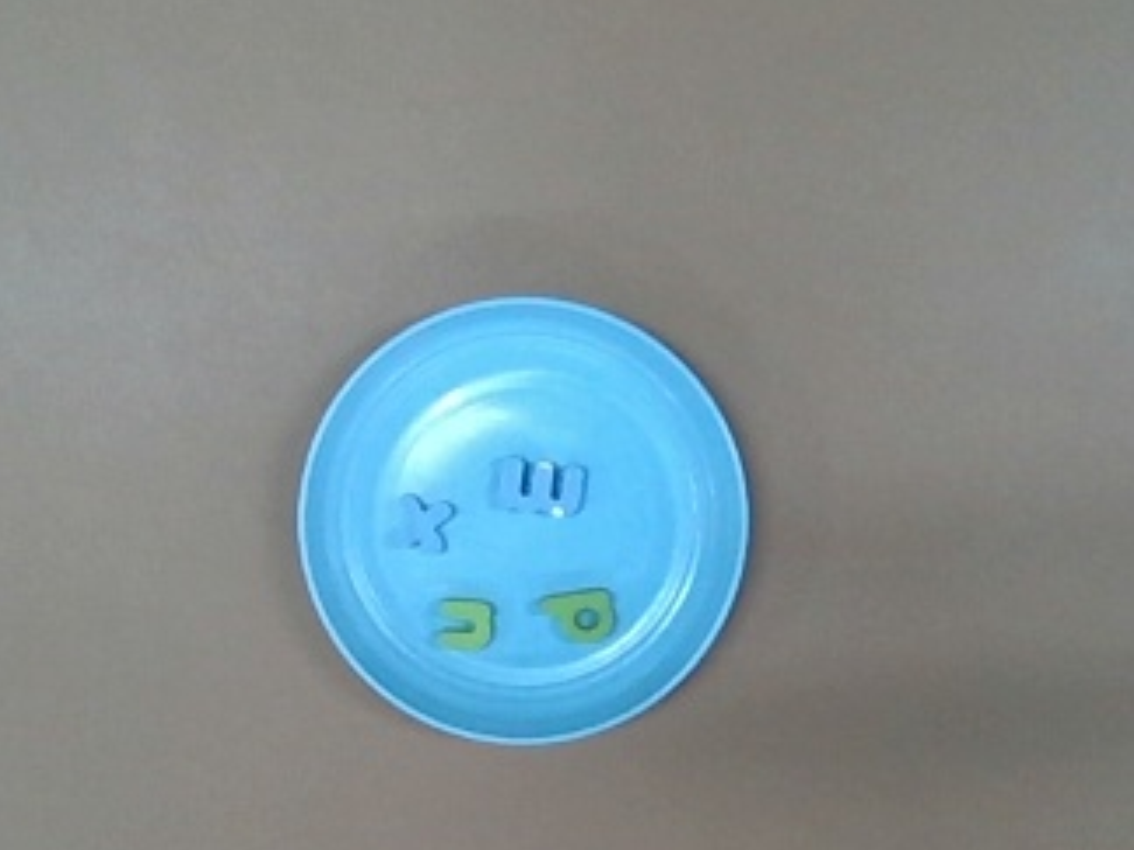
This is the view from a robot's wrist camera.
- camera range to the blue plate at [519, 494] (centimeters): 62
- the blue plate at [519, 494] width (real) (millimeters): 199
